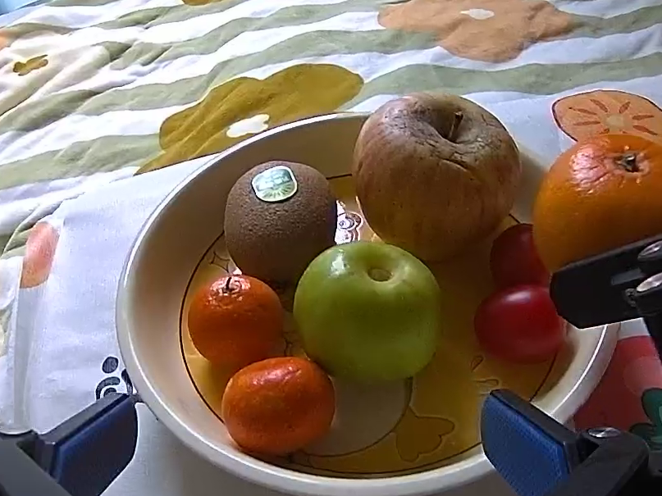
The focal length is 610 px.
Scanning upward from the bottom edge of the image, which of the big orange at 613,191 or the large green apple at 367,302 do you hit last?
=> the big orange
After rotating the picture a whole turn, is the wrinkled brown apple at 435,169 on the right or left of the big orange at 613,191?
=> left
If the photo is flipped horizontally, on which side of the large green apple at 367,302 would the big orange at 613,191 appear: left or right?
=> left
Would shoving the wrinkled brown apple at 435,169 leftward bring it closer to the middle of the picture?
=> yes
